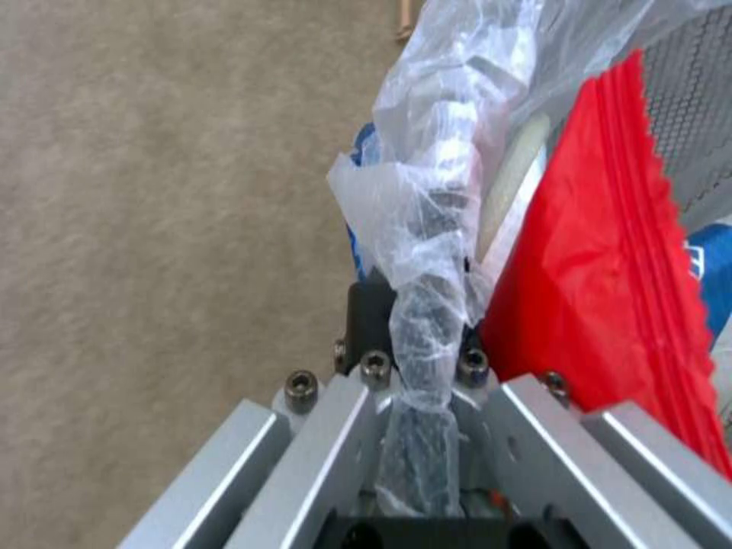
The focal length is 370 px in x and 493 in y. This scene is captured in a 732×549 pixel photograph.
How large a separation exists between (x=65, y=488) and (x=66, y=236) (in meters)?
0.182

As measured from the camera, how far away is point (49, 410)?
1.077ft

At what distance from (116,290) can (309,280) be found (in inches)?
7.54

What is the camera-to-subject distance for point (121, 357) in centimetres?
35.1

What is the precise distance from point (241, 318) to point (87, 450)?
0.510 ft

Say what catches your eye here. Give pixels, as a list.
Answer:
- red wrapper (611,305)

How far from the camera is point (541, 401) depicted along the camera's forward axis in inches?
3.30

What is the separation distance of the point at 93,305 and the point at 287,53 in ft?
1.042

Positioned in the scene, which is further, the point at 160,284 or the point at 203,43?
the point at 203,43

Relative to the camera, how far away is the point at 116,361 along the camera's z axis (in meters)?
0.349

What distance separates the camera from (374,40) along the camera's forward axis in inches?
20.47

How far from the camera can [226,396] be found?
0.357m

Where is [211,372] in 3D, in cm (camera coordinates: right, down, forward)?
(-15.1, 7.0, 36.1)

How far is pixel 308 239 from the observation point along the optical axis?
0.418 meters

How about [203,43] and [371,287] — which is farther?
[203,43]

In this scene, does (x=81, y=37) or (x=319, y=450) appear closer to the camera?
(x=319, y=450)

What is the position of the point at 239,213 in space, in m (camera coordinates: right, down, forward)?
(-0.141, -0.052, 0.412)

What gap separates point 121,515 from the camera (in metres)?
0.316
